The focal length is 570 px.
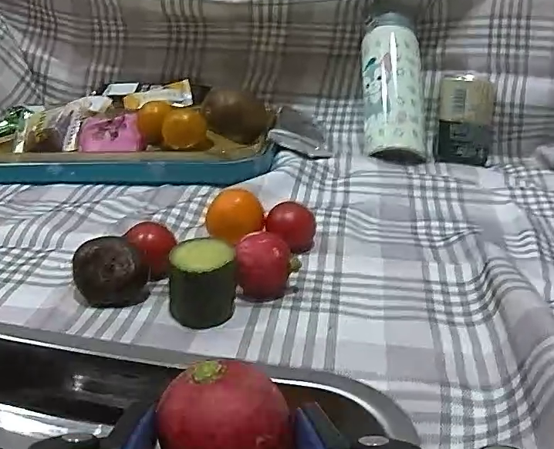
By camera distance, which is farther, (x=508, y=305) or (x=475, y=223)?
(x=475, y=223)

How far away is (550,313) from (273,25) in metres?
0.486

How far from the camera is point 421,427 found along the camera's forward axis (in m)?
0.235

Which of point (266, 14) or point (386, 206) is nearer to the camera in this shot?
point (386, 206)

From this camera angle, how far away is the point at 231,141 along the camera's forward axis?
50.5 cm

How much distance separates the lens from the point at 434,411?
0.244 metres

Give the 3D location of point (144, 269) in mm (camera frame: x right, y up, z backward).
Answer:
(-76, -26, -326)

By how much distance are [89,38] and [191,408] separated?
0.658 m

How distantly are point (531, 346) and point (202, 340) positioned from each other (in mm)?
166

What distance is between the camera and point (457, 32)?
60.8cm

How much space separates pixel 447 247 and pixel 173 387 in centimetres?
29.7

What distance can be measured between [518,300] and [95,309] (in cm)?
23.6

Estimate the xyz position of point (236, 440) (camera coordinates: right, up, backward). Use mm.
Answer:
(-9, -49, -125)

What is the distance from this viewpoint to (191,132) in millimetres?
489

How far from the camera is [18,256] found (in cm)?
37.5

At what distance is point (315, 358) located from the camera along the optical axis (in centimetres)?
27.9

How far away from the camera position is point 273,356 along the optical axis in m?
0.279

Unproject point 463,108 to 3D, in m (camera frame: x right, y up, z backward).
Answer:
(0.191, 0.121, -0.563)

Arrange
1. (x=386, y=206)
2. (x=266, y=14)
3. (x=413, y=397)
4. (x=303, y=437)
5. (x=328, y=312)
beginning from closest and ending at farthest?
(x=303, y=437)
(x=413, y=397)
(x=328, y=312)
(x=386, y=206)
(x=266, y=14)

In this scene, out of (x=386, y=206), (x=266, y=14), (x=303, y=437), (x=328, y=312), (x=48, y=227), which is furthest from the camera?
(x=266, y=14)

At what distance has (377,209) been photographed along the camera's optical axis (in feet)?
1.498

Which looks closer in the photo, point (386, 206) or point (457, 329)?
point (457, 329)
